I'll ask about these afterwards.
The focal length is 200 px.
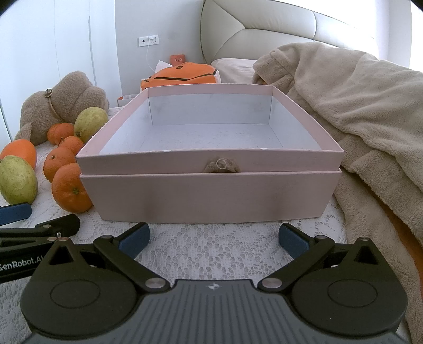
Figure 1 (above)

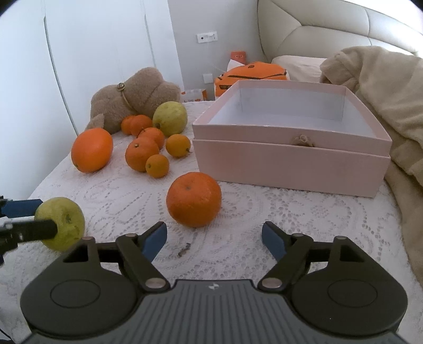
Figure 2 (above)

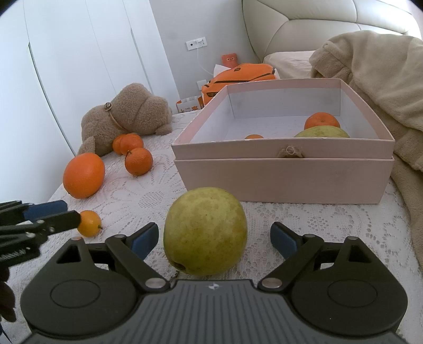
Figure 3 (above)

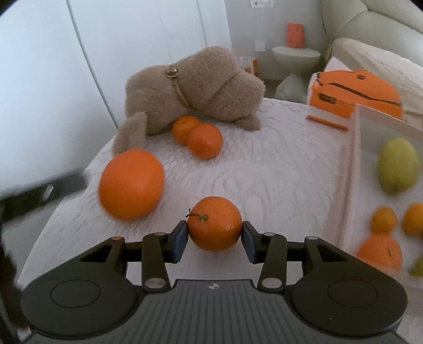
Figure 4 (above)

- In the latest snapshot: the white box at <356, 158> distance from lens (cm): 12.8
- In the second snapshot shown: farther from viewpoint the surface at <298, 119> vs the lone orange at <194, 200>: surface at <298, 119>
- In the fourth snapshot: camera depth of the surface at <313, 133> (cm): 25.1
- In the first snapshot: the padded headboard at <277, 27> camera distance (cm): 111.4
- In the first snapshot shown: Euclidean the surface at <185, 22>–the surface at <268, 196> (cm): 164.9
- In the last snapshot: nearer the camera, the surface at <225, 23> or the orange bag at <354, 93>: orange bag at <354, 93>
